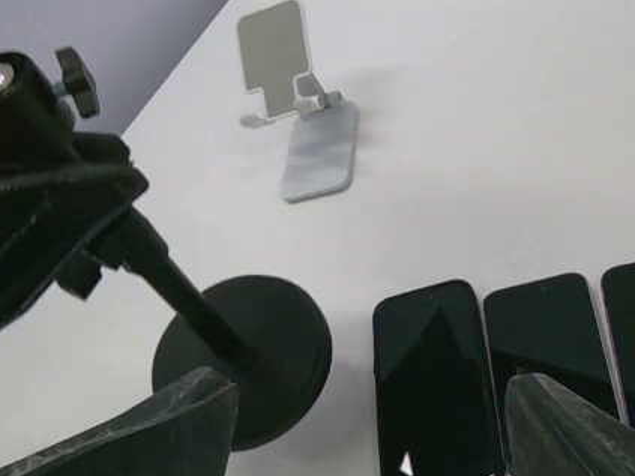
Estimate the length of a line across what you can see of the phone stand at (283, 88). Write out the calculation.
Actual span ≈ 16.5 cm
Opposite edges: (244, 16), (340, 190)
Apparent span = √((340 - 244)² + (190 - 16)²) = 199 px
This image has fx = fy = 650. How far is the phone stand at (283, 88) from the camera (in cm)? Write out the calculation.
Distance from the camera = focal length · actual span / apparent span = 650 · 16.5 / 199 = 53.9 cm
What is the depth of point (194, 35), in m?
0.881
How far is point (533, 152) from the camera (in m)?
0.505
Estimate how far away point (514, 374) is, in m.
0.404
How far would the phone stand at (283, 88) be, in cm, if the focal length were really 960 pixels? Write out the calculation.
Distance from the camera = focal length · actual span / apparent span = 960 · 16.5 / 199 = 79.6 cm
